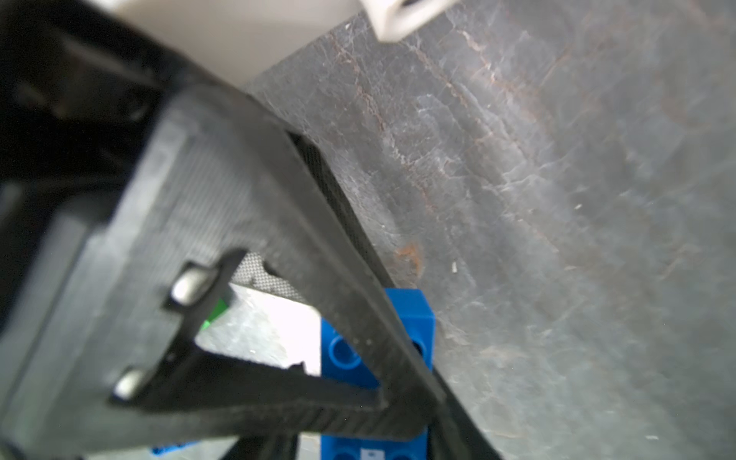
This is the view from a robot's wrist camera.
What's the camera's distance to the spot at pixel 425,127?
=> around 14.1 cm
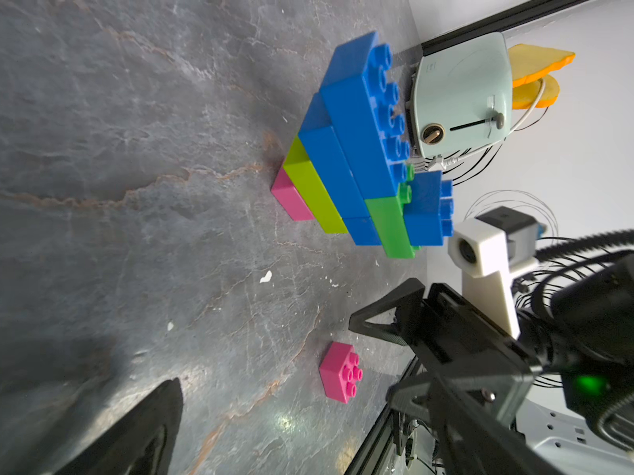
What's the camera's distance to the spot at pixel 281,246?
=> around 18.1 cm
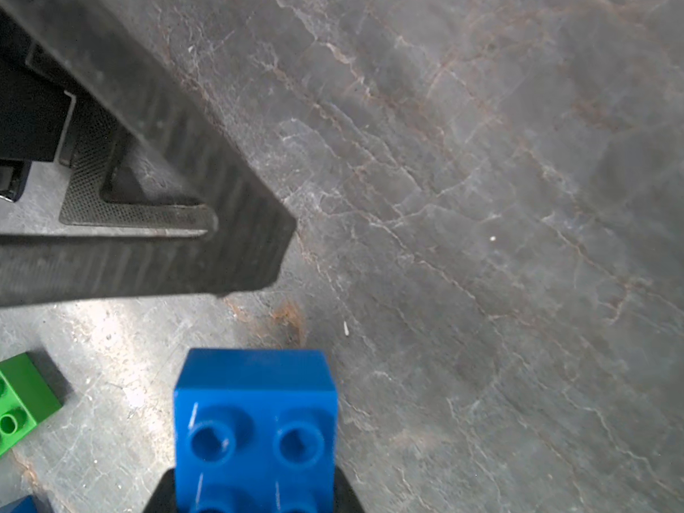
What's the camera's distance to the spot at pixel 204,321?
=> around 16.7 cm
